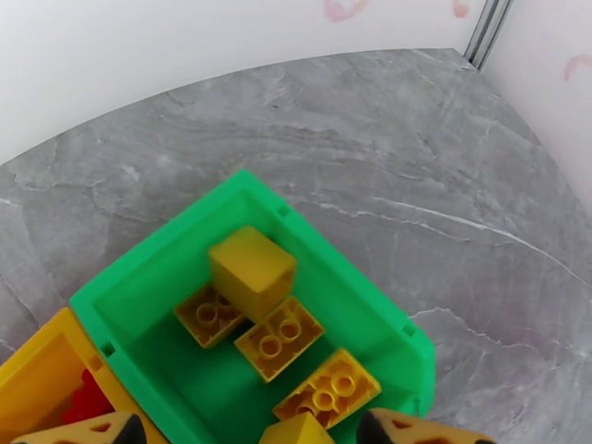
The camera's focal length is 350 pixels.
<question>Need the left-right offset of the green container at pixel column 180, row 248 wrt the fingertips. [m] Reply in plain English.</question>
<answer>The left-right offset of the green container at pixel column 180, row 248 with respect to the end effector is 0.040 m to the left.</answer>
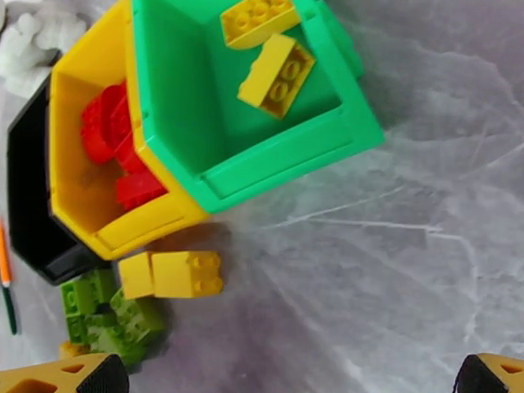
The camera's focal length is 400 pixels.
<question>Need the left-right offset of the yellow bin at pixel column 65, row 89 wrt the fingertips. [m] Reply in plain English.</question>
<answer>The left-right offset of the yellow bin at pixel column 65, row 89 with respect to the end effector is 0.203 m to the left.</answer>
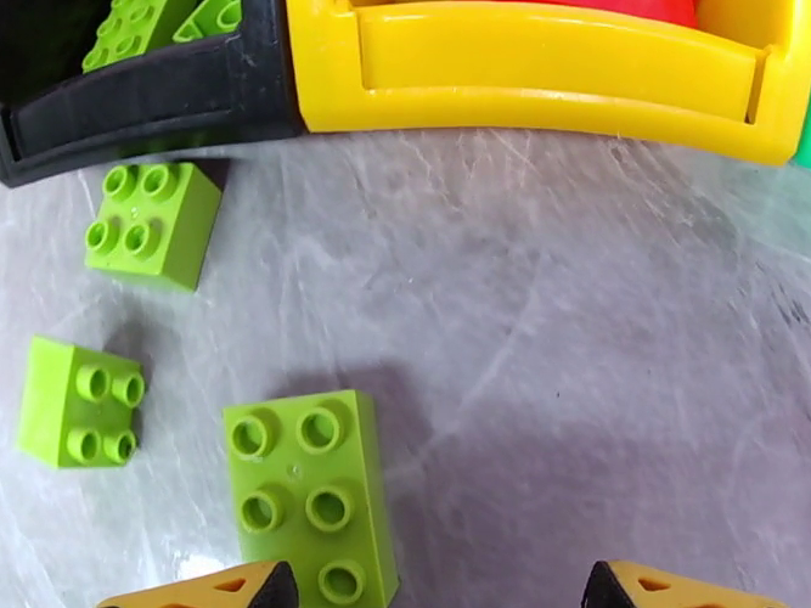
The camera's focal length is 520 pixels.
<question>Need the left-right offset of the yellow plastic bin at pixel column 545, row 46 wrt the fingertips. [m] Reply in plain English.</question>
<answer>The left-right offset of the yellow plastic bin at pixel column 545, row 46 with respect to the end effector is 0.021 m to the right.</answer>
